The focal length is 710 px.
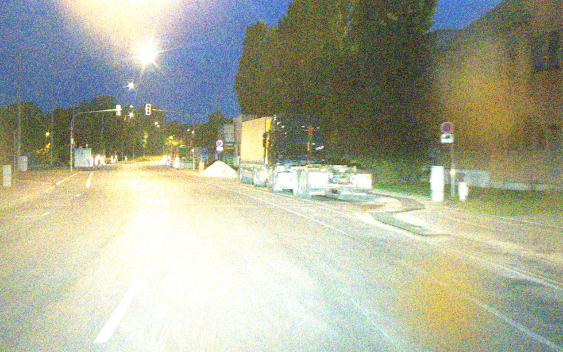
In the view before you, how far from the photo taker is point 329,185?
28.1 metres

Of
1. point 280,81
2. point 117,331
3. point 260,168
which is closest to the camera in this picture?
point 117,331

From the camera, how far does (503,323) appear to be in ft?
23.6

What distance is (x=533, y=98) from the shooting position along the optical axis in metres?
29.7

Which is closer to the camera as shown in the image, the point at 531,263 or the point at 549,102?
the point at 531,263

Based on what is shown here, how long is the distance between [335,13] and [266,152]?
1522 cm

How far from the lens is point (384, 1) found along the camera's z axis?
39.6 metres

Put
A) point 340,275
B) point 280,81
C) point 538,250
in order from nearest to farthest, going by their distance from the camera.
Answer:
point 340,275, point 538,250, point 280,81

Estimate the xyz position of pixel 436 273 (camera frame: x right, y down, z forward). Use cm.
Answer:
(221, 133, 1035)

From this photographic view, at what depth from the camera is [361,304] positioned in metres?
7.93

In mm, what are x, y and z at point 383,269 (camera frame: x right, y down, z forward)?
(1486, 1297, 10467)

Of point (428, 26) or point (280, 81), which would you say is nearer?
point (428, 26)

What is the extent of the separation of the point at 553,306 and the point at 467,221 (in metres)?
10.5

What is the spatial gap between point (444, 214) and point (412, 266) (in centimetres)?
955

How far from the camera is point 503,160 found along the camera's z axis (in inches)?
1271

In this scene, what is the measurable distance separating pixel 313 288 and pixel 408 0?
33.0 meters

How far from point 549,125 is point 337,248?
61.0 ft

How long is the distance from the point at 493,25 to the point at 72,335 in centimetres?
3135

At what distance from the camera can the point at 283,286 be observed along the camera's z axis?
8824 millimetres

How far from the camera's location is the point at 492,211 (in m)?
20.5

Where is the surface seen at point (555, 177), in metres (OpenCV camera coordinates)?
(10.57, 0.05, 27.94)

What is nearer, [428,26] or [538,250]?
[538,250]

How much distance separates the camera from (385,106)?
1497 inches
